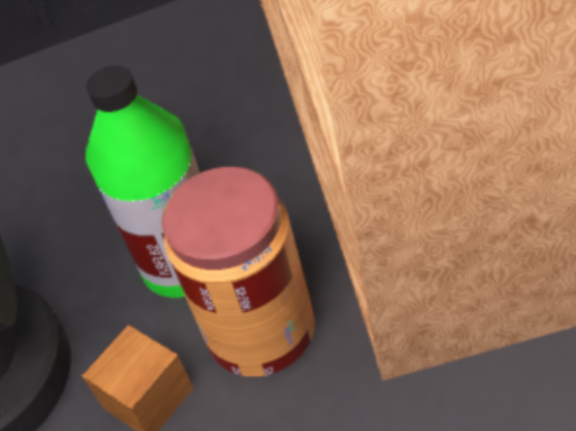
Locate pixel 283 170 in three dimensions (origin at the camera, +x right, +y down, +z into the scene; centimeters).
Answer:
(-0.4, -3.7, 76.8)

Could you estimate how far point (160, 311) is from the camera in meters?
0.698

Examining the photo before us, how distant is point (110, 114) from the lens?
0.585 meters

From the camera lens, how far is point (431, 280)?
0.555m

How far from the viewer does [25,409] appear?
628 mm

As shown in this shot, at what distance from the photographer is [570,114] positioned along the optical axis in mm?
472

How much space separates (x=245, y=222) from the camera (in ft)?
1.820

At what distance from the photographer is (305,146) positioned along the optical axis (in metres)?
0.782

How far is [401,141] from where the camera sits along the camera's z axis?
18.13 inches

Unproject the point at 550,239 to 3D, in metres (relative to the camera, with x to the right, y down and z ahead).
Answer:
(0.157, 0.014, 0.550)

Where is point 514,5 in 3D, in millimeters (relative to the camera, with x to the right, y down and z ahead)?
(102, -95, 410)

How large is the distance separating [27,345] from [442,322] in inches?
11.43

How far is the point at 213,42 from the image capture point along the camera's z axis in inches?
35.13
